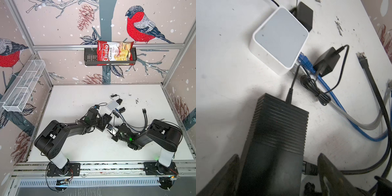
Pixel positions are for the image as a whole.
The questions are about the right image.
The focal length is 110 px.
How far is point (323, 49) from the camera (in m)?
0.253
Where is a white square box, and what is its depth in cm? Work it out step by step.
Position in the image: (279, 38)
Edge pixels: (262, 23), (297, 58)
Span in pixels = sqrt((297 - 262)^2 + (58 - 23)^2) = 49 px
Physical span ≈ 7.0 cm
Distance from the camera = focal length * physical span / span in pixels = 110 * 7.0 / 49 = 15.7 cm
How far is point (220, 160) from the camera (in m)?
0.113
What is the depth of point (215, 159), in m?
0.111
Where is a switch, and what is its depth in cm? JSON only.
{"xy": [279, 122], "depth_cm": 12.5}
